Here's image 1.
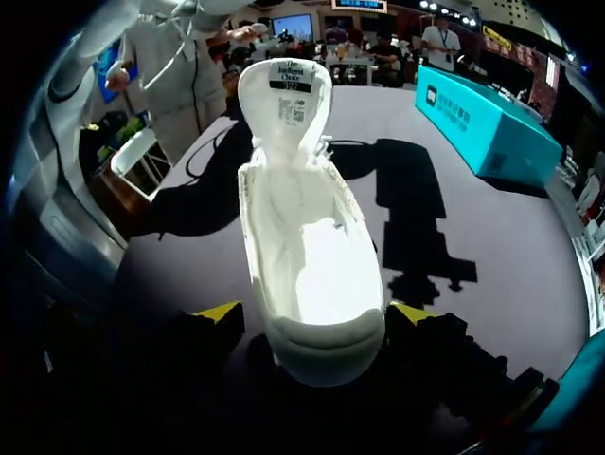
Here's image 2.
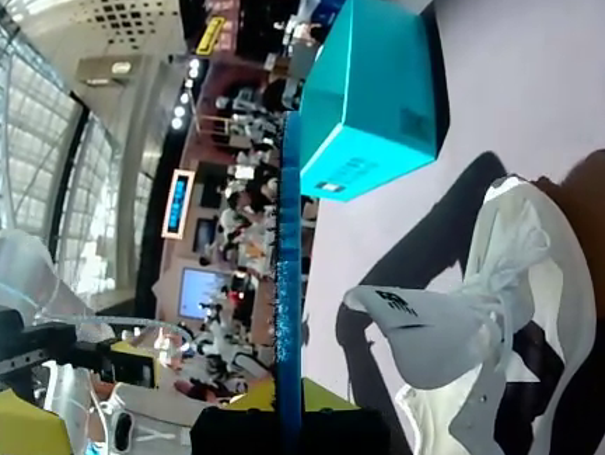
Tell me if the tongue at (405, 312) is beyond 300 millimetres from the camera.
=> No
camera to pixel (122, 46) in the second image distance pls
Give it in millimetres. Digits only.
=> 4520
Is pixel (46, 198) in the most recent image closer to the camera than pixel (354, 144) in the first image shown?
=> No
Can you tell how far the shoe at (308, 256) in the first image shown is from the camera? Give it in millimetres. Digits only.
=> 194
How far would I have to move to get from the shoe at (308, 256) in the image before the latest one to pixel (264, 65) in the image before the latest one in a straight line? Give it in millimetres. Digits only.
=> 174
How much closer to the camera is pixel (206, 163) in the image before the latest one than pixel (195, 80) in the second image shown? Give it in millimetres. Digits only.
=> 5316
